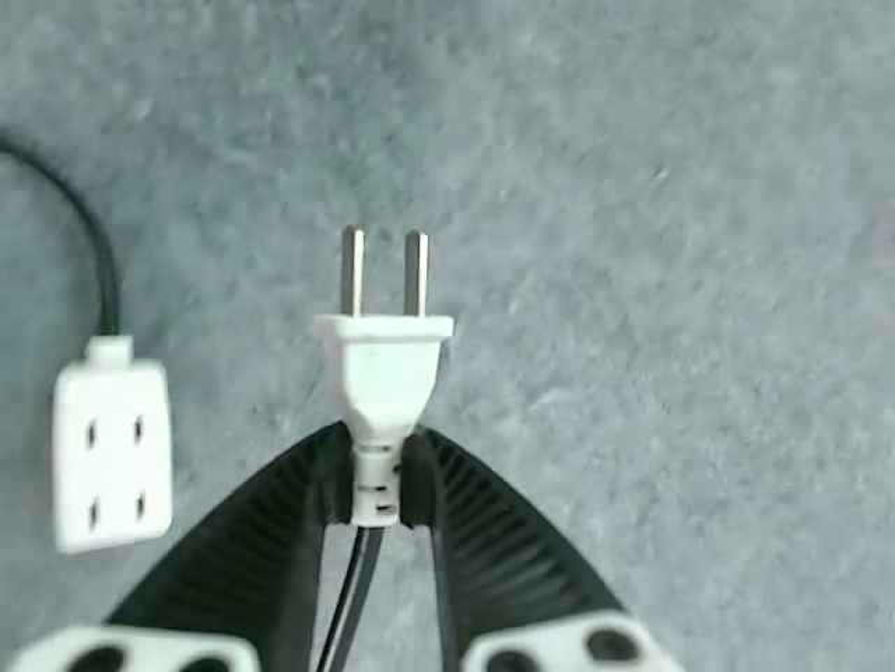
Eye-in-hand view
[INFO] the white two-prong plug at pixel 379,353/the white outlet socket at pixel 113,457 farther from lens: The white outlet socket.
